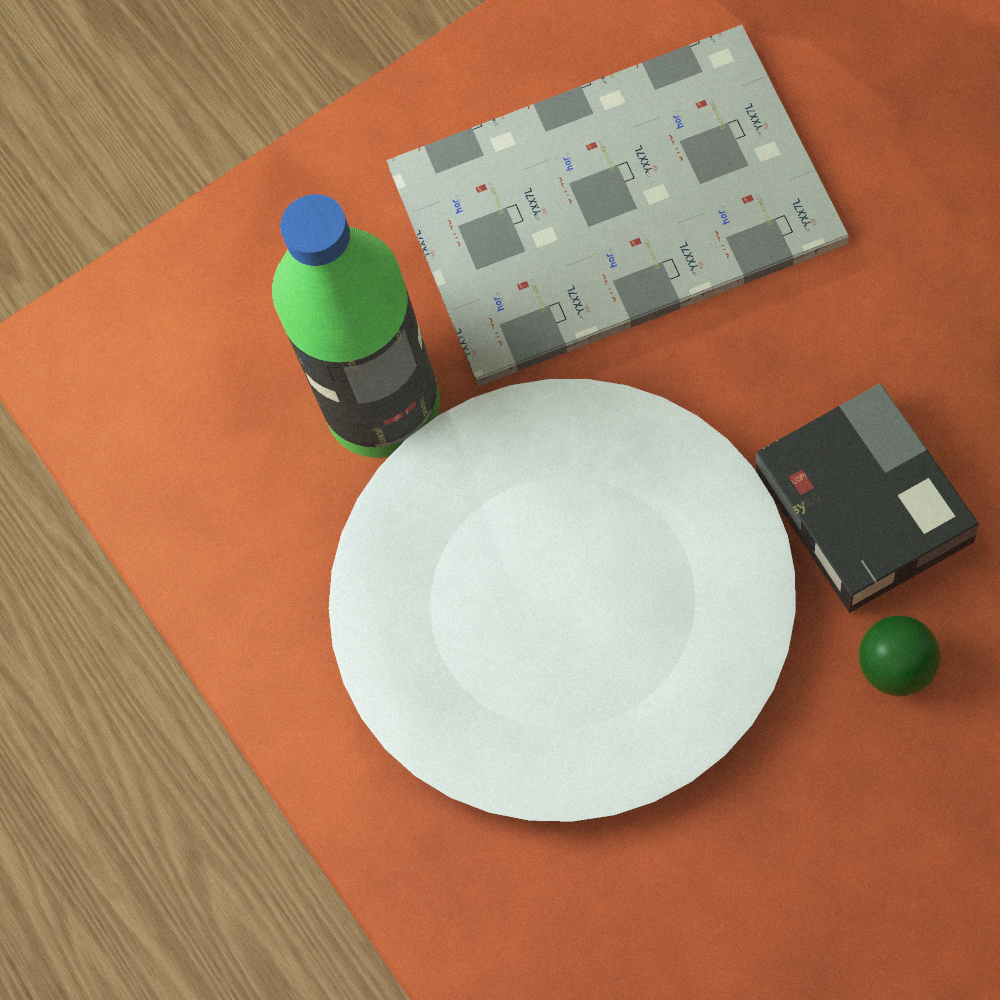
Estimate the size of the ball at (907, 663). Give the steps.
Actual size ~ 3.9 cm
Endpoints: (870, 627), (928, 684)
Size in pixels = sqrt((928 - 870)**2 + (684 - 627)**2) = 81 px
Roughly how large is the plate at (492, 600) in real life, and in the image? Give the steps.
Actual size ~ 23.7 cm
Endpoints: (329, 600), (794, 600)
Size in pixels = 794 - 329 = 465 px
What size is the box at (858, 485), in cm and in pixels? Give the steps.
Actual size ~ 9.4 cm
Endpoints: (815, 419), (917, 573)
Size in pixels = sqrt((917 - 815)**2 + (573 - 419)**2) = 185 px
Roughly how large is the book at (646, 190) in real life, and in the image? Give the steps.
Actual size ~ 21.5 cm
Endpoints: (432, 273), (796, 132)
Size in pixels = sqrt((796 - 432)**2 + (273 - 132)**2) = 390 px
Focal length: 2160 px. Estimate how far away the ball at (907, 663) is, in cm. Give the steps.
Distance = focal length * actual size / size in pixels = 2160 * 3.9 / 81 = 104.0 cm
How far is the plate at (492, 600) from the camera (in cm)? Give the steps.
Distance = focal length * actual size / size in pixels = 2160 * 23.7 / 465 = 110.1 cm
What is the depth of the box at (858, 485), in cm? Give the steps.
Distance = focal length * actual size / size in pixels = 2160 * 9.4 / 185 = 109.8 cm
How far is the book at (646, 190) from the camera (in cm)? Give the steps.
Distance = focal length * actual size / size in pixels = 2160 * 21.5 / 390 = 119.1 cm
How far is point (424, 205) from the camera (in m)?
1.196
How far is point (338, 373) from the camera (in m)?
1.054
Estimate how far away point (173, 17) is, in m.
2.278
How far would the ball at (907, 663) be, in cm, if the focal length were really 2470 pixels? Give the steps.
Distance = focal length * actual size / size in pixels = 2470 * 3.9 / 81 = 118.9 cm
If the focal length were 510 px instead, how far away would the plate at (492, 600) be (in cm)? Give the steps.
Distance = focal length * actual size / size in pixels = 510 * 23.7 / 465 = 26.0 cm
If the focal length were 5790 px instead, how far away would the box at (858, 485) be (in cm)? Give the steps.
Distance = focal length * actual size / size in pixels = 5790 * 9.4 / 185 = 294.2 cm
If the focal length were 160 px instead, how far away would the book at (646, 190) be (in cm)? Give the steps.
Distance = focal length * actual size / size in pixels = 160 * 21.5 / 390 = 8.8 cm
